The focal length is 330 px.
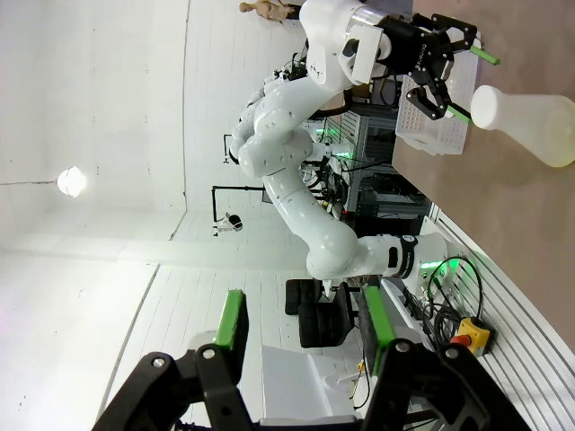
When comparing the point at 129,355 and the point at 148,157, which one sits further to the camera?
the point at 148,157

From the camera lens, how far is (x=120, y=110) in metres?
3.581

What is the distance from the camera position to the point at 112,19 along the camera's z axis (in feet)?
9.916

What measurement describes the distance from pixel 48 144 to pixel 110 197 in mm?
1225

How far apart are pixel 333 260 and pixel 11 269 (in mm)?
3703

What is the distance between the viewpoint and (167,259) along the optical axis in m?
3.421

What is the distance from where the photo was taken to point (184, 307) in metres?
2.827

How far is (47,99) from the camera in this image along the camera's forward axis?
10.706ft

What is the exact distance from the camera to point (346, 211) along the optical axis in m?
2.030

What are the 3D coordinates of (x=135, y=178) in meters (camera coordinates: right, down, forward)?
(-2.070, -0.552, 4.021)

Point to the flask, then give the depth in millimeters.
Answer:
(530, 121), 281 millimeters

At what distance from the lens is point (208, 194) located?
4299 mm

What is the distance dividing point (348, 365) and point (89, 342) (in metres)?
2.202

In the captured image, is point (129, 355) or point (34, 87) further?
point (34, 87)

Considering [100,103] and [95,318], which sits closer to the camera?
[95,318]

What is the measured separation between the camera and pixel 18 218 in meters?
3.401

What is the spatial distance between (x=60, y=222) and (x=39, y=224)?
0.337 meters

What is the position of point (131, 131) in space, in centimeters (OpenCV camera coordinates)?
(-201.5, -112.2, 372.7)
